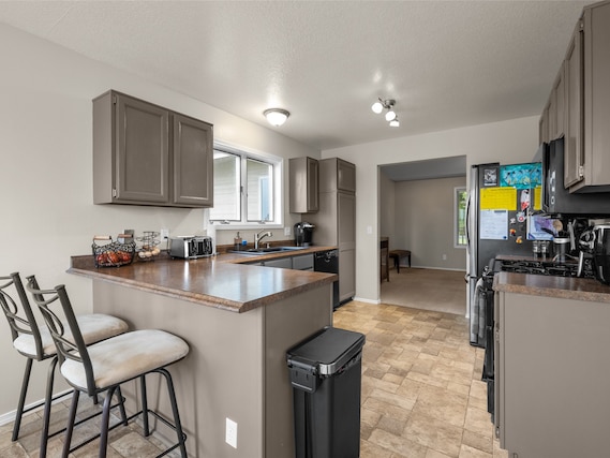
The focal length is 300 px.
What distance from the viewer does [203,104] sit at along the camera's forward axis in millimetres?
3129

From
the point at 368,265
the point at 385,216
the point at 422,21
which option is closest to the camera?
the point at 422,21

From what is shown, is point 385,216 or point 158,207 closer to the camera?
point 158,207

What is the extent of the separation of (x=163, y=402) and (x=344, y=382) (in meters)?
1.08

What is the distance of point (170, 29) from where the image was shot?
1.98 m

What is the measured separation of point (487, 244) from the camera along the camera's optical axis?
2.96 m

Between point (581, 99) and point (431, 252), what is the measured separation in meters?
6.92

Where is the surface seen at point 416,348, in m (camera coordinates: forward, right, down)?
(2.91, 1.08, 1.16)

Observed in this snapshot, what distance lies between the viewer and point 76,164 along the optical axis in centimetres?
222

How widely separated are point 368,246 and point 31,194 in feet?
12.8

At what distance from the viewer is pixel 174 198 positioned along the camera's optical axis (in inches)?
99.9

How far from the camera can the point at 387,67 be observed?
7.87 ft

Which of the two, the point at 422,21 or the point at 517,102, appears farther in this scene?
the point at 517,102

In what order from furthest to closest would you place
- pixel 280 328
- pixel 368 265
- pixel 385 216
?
pixel 385 216
pixel 368 265
pixel 280 328

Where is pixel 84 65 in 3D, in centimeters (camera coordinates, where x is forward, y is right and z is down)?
(227, -165, -121)

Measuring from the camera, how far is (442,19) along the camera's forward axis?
1.86m

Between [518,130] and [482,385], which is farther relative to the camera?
[518,130]

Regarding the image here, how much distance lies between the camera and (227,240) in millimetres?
3474

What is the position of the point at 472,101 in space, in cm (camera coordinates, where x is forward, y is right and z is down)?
(307, 171, -131)

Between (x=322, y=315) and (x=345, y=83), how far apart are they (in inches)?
82.0

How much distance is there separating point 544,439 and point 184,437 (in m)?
1.69

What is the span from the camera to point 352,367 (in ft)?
4.54

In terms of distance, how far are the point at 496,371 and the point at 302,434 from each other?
3.53 ft
